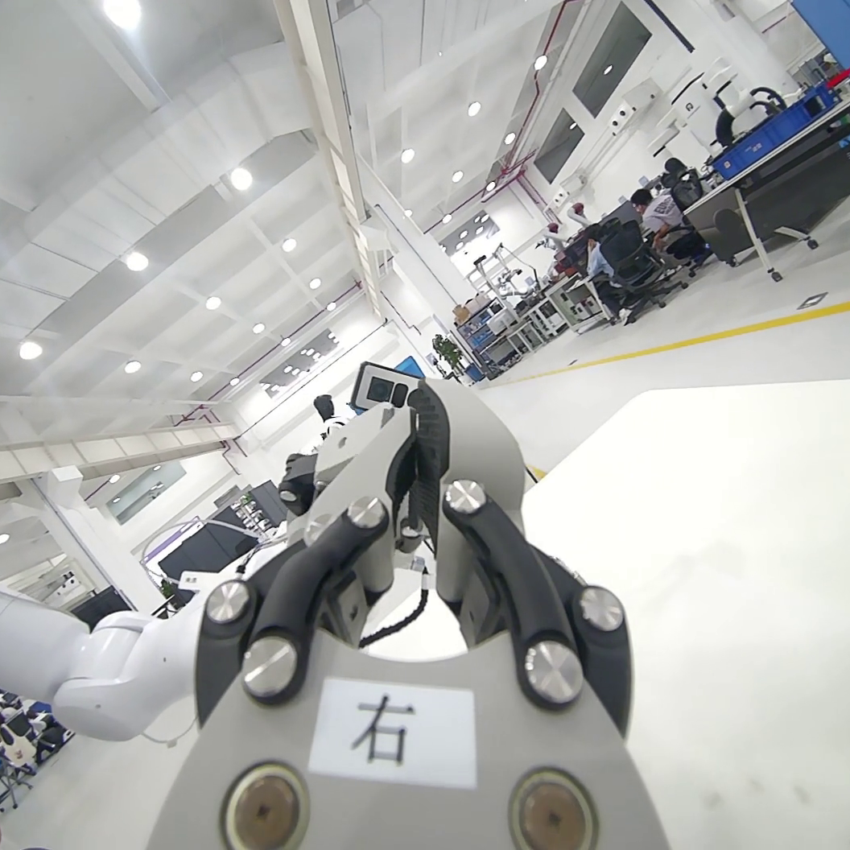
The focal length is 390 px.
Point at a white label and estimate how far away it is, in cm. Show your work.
Location: (373, 730)
Edges: (315, 726), (475, 740)
Size in the image = sqrt((475 - 315)^2 + (740 - 726)^2) = 161 px
Actual size: about 2.4 cm
Distance from the camera = focal length * actual size / size in the image = 390 * 2.4 / 161 = 5.8 cm
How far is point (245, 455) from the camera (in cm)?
708.5
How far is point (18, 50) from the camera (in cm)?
196.4
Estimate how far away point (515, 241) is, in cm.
648.4
